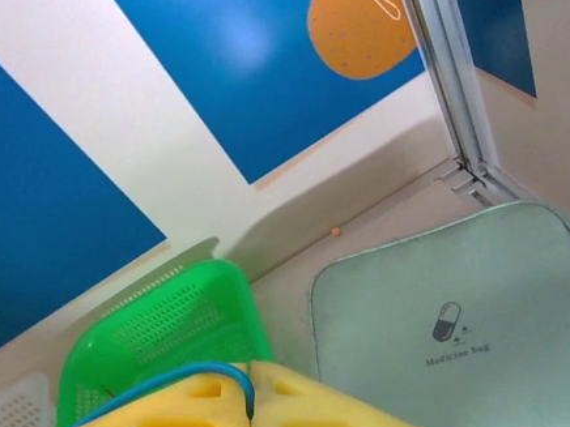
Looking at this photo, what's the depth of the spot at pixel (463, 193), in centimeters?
It's 67.1 cm away.
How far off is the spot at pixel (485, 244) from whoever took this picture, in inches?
About 19.2 in from the camera.
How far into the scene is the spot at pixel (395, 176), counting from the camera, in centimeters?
It's 70.9 cm away.
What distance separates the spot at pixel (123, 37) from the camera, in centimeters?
48.3 cm from the camera.
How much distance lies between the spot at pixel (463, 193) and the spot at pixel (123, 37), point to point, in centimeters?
About 45.0 cm apart.
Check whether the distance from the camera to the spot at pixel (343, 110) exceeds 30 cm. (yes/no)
Yes.
